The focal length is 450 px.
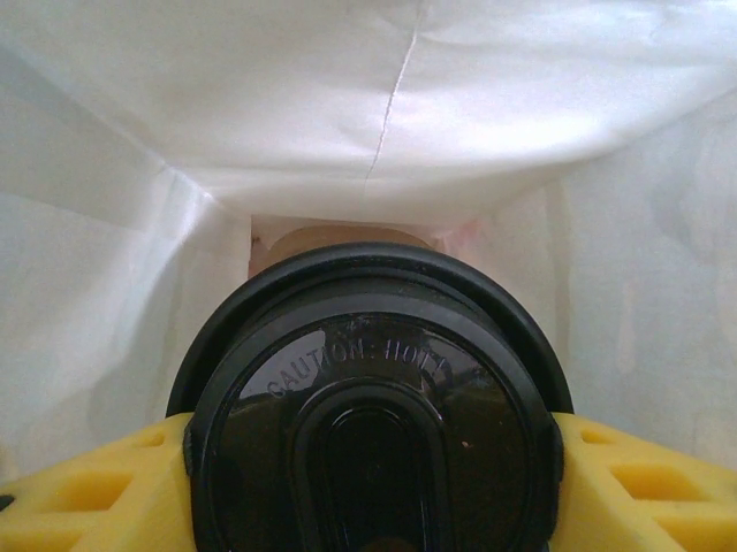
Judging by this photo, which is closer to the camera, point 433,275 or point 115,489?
point 115,489

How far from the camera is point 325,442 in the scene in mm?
81

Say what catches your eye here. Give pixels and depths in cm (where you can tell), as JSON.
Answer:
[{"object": "white-lined paper bag", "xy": [380, 127]}, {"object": "takeout coffee", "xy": [369, 414], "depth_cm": 8.1}]

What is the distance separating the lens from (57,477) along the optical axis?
0.068 metres

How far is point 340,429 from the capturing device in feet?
0.267

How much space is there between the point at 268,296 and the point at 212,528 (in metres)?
0.043

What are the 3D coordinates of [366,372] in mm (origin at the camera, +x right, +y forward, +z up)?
(0, 81, -17)

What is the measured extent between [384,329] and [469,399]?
0.020 meters

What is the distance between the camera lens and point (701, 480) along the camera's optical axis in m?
0.065

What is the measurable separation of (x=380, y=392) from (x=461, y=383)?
0.015 m

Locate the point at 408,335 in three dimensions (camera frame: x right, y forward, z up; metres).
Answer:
(0.007, 0.082, -0.011)

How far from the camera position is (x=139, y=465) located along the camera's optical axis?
72 mm

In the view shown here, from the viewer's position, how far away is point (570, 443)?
7.7 centimetres

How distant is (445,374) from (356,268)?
0.094 feet

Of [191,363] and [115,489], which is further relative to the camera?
[191,363]

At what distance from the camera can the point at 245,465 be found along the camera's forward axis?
0.261 feet

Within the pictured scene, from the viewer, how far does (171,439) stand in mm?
81
